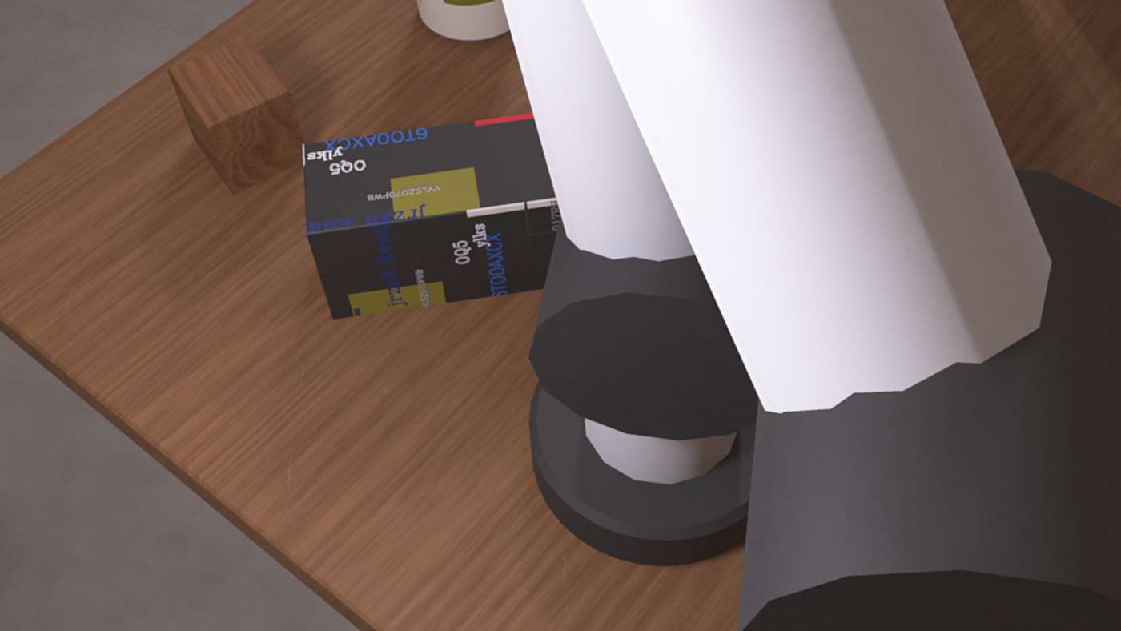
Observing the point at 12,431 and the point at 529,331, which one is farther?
the point at 12,431

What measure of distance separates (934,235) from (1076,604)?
7.6cm

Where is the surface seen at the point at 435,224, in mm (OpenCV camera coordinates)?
(-63, -46, 601)

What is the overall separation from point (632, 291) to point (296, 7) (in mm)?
489

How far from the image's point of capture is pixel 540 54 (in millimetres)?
359

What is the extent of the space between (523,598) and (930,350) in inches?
13.42

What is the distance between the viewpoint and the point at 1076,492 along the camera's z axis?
0.229 m

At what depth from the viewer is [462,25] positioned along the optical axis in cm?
76.5

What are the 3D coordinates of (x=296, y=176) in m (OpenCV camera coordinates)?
(-0.158, -0.083, 0.714)

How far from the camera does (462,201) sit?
1.970 ft

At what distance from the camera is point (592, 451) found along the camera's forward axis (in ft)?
1.825

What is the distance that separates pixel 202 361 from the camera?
25.04 inches

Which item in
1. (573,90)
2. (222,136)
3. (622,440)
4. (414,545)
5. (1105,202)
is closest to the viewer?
(1105,202)

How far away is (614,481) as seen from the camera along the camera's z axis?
546 millimetres

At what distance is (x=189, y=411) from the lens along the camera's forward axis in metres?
0.618

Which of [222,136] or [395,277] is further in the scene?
[222,136]

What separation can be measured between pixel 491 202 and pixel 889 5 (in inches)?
14.58
